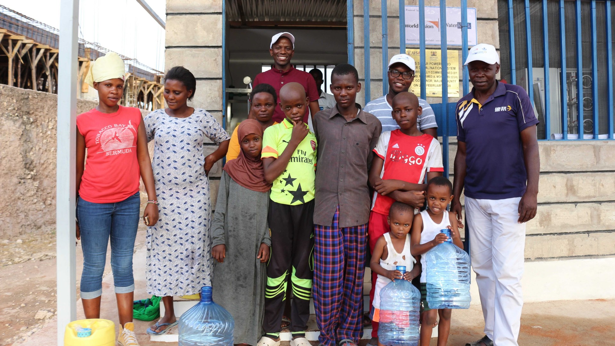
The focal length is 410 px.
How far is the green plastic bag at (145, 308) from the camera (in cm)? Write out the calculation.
Endpoints: (133, 307), (159, 307)
True size ≈ 21.4 cm
Size in pixels = 159 − 133 = 26 px
Depth = focal length × true size ÷ size in pixels = 410 × 21.4 ÷ 26 = 337.5 cm
